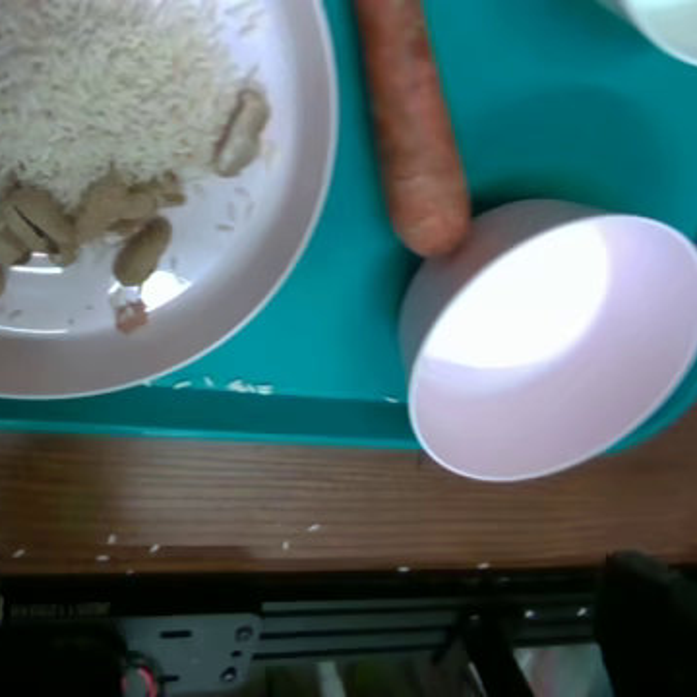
**Work out how the tool tip must move in its own frame to touch the tray located at (603, 126).**
Head 11.7 cm right, 4.4 cm up and 18.1 cm forward.

